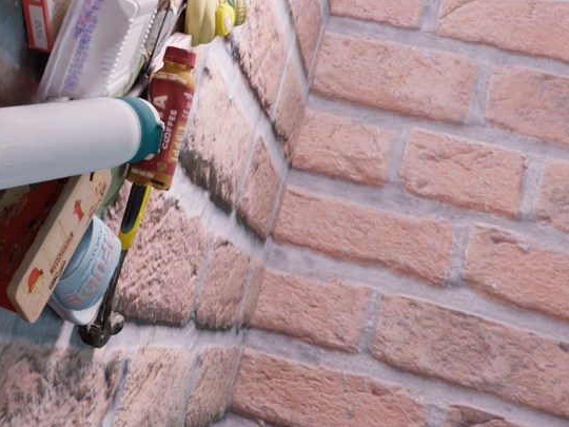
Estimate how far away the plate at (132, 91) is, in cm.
113.7
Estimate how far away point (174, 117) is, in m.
1.163
